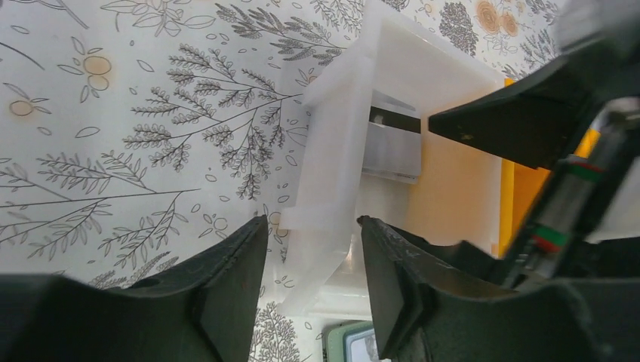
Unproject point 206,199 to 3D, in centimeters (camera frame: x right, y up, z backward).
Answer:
(-7.1, -0.9, -20.0)

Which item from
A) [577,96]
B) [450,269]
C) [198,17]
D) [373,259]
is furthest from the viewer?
[198,17]

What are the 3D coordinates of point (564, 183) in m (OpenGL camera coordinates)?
(0.076, 0.000, -0.101)

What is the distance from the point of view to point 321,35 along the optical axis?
0.255 metres

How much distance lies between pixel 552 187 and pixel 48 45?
0.242m

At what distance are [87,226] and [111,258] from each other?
0.021 metres

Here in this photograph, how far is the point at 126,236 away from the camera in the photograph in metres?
0.178

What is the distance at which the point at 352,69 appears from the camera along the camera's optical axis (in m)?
0.178

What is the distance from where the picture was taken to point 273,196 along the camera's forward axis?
221mm

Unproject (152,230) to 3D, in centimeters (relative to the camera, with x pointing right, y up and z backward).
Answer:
(-9.6, -2.6, -18.4)

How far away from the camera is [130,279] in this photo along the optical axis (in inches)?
6.95

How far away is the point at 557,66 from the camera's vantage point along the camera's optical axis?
0.139 m

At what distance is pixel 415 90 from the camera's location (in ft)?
0.914

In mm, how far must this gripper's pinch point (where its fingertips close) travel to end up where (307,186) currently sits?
67

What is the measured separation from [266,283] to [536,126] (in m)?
0.181

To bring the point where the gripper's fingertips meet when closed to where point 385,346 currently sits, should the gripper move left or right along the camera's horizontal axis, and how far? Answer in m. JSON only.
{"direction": "right", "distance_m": 0.022}

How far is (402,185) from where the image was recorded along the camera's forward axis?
27.2cm

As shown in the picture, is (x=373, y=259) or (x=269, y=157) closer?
(x=373, y=259)

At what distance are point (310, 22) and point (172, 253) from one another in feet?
0.638

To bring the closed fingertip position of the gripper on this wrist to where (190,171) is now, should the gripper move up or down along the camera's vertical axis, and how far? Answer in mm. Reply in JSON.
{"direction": "up", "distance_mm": 27}

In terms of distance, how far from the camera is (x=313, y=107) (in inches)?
9.42

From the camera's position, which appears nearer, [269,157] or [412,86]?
[269,157]

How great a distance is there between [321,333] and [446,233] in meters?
0.113

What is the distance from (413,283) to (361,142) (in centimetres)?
10.0

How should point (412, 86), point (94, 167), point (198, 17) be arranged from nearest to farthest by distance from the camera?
point (94, 167), point (198, 17), point (412, 86)

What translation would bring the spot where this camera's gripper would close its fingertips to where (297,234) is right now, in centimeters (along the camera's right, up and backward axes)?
(-1.3, -1.3, -5.6)

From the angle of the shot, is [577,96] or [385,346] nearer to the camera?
[385,346]
